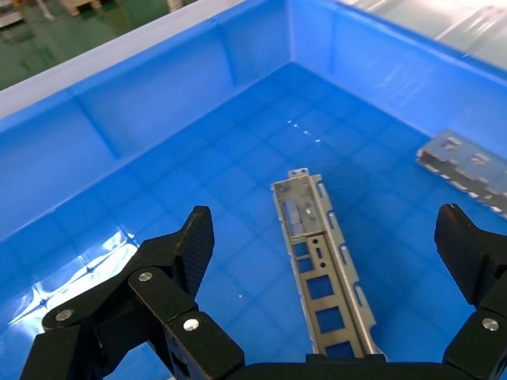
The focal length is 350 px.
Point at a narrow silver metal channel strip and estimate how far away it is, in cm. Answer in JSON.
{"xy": [331, 295], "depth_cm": 22.1}
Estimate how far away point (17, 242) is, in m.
0.258
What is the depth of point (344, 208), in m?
0.265
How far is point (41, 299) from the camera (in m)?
0.232
